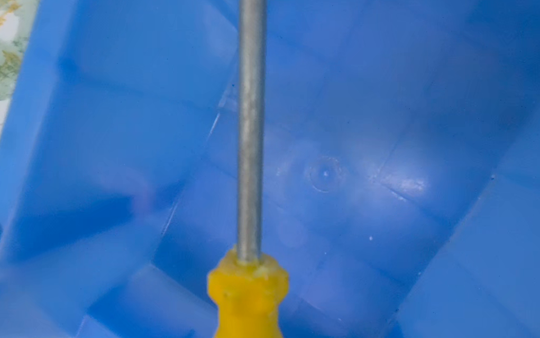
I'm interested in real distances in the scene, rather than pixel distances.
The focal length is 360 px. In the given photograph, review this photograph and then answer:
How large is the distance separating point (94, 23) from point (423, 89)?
0.470 feet

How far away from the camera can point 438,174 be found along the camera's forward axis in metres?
0.177

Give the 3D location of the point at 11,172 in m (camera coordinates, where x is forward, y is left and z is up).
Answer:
(0.083, 0.066, -0.001)

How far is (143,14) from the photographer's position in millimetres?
100

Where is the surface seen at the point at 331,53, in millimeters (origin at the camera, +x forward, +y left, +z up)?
(180, -28, 50)

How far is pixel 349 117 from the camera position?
0.181m

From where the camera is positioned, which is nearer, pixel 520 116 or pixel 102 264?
pixel 102 264

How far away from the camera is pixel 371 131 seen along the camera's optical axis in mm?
180

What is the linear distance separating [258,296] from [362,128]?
12.5cm

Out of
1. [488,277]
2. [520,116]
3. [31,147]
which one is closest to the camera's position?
[31,147]

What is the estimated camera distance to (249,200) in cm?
7.2

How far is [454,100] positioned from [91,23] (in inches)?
6.05

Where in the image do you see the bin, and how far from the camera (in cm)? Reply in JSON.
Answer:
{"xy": [473, 253], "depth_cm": 15.5}

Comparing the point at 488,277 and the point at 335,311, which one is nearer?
the point at 488,277

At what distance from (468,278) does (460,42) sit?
9.5 centimetres

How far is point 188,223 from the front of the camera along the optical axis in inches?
7.61

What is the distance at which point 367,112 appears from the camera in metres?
0.179

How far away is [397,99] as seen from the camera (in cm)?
17.7
